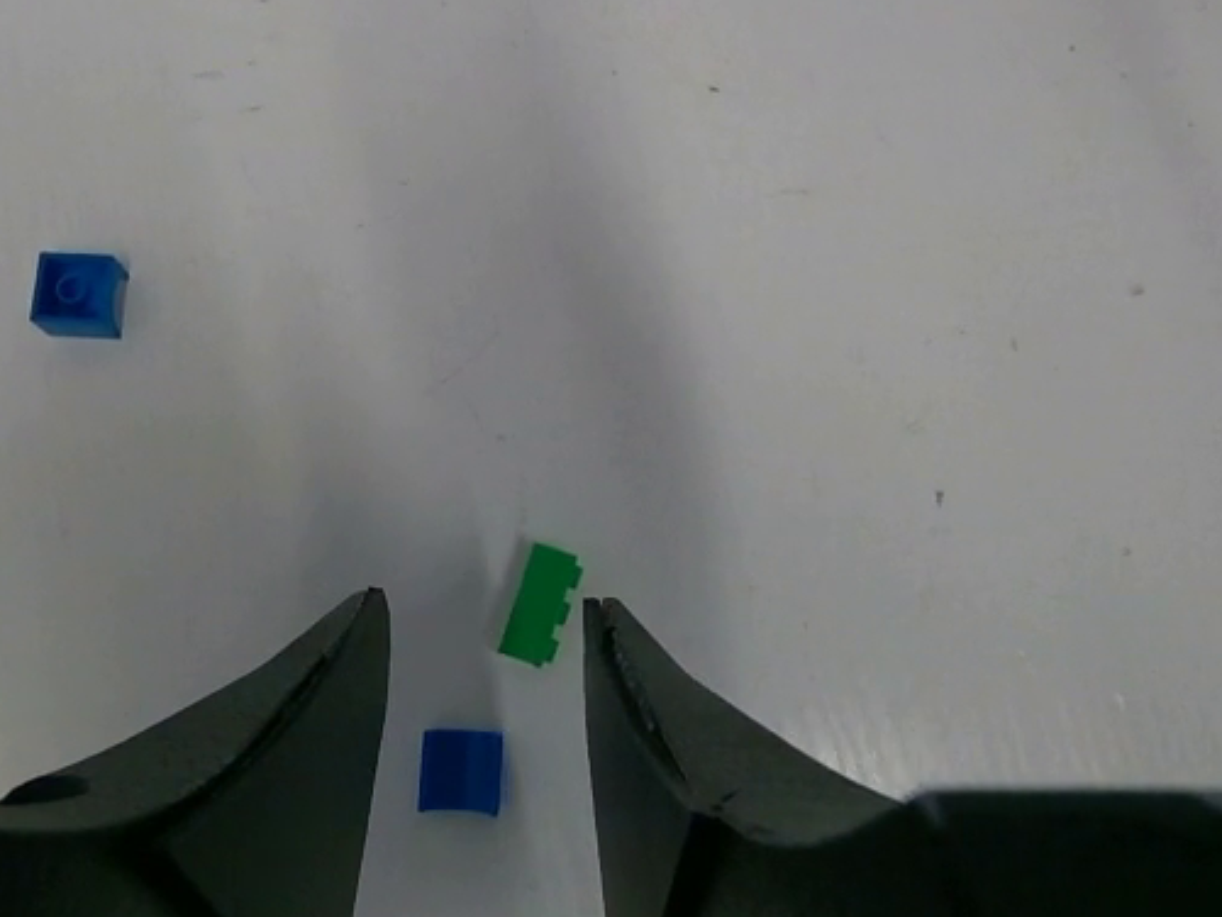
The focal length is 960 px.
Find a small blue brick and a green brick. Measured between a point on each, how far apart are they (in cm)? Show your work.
Small blue brick: pixel (459, 771), depth ≈ 18.9 cm
Green brick: pixel (540, 603), depth ≈ 19.4 cm
Offset in the image plane ≈ 3.7 cm
Depth offset = 19.4 - 18.9 = 0.5 cm
Total distance = √(offset in the image plane² + depth offset²) = √(3.7² + 0.5²) = 3.7 cm
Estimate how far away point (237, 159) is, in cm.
21.4
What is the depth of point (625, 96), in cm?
21.9
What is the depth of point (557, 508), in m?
0.20
